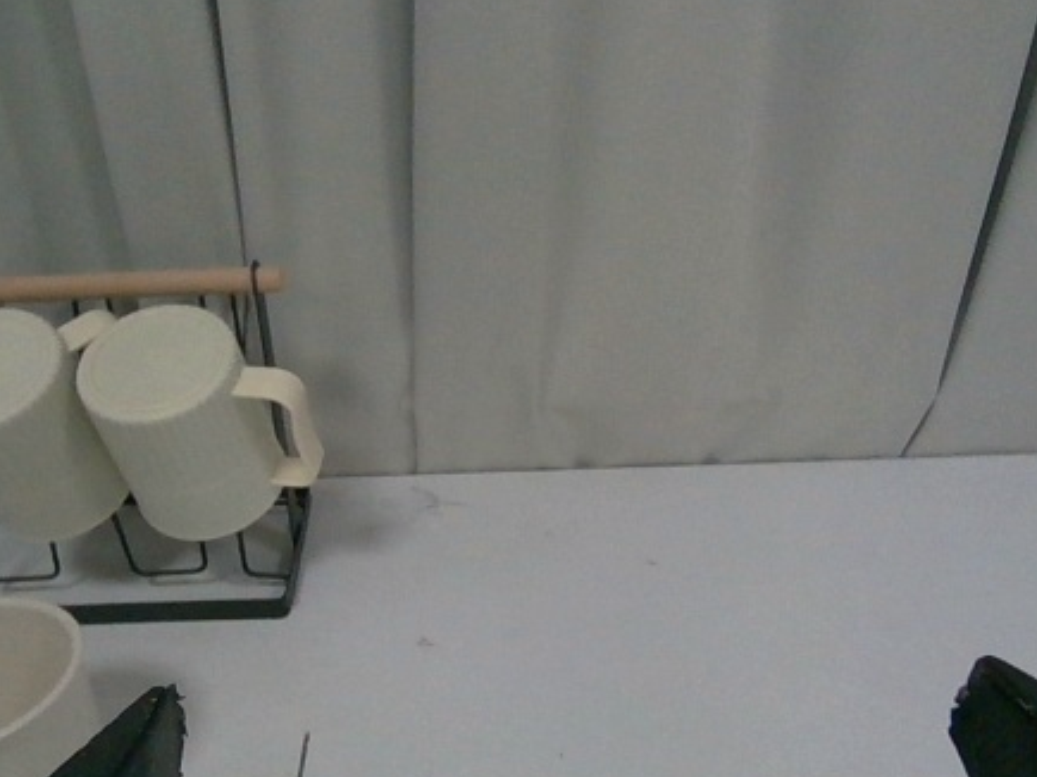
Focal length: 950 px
I'd like to know the width of the cup @ (175, 401). Give it in inches.
3.4

